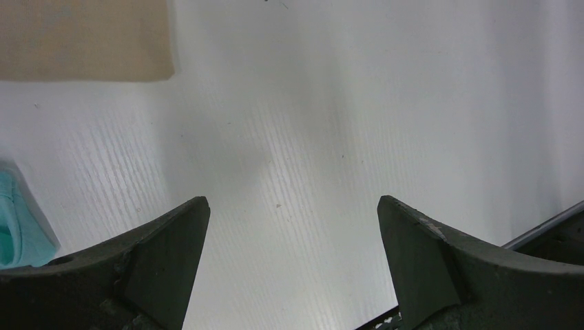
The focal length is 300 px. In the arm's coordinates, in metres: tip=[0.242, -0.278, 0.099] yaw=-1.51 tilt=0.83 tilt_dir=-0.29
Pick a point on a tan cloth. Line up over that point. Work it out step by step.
Tan cloth: at (71, 39)
Going straight down, the gripper lands at: (254, 178)
Offset right in the image ≈ -0.107 m
Offset up in the image ≈ 0.089 m
Image right, in the arm's axes = (cos(yaw), sin(yaw)) = (cos(-1.51), sin(-1.51)) = (0.061, -0.998)
Image up, in the arm's axes = (-sin(yaw), cos(yaw)) = (0.998, 0.061)
Move = offset right × image right + offset up × image up = -0.107 × (0.061, -0.998) + 0.089 × (0.998, 0.061) = (0.082, 0.112) m
Target = tip + move = (0.242, -0.278) + (0.082, 0.112) = (0.324, -0.166) m
Distance to move = √(0.082² + 0.112²) = 0.139 m
Lined up already (within 0.02 m)? 0.139 ≥ 0.02, so no
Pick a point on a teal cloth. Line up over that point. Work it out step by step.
Teal cloth: at (27, 249)
Going straight down, the gripper lands at: (254, 178)
Offset right in the image ≈ -0.140 m
Offset up in the image ≈ -0.032 m
Image right, in the arm's axes = (cos(yaw), sin(yaw)) = (cos(-1.51), sin(-1.51)) = (0.061, -0.998)
Image up, in the arm's axes = (-sin(yaw), cos(yaw)) = (0.998, 0.061)
Move = offset right × image right + offset up × image up = -0.140 × (0.061, -0.998) + (-0.032) × (0.998, 0.061) = (-0.040, 0.138) m
Target = tip + move = (0.242, -0.278) + (-0.040, 0.138) = (0.202, -0.140) m
Distance to move = √((-0.040)² + 0.138²) = 0.144 m
Lined up already (within 0.02 m)? 0.144 ≥ 0.02, so no
